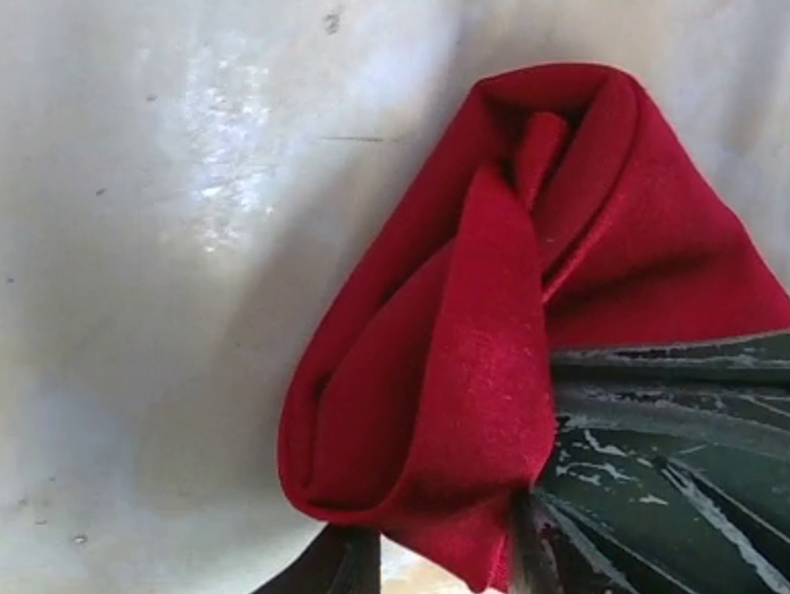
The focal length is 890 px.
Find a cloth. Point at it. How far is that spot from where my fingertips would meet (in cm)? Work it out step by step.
Where the fingertips would meet: pixel (446, 516), depth: about 14.9 cm
Cloth: pixel (561, 238), depth: about 13.3 cm
Forward = object depth - fingertip depth = 13.3 - 14.9 = -1.6 cm
Right of the fingertips: about 1.7 cm
Down from the fingertips: about -4.4 cm
Total distance = sqrt(forward^2 + right^2 + down^2) = sqrt((-1.6)^2 + 1.7^2 + (-4.4)^2) = 5.0 cm
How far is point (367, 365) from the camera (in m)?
0.129
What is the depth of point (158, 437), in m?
0.128
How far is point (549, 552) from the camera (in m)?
0.115
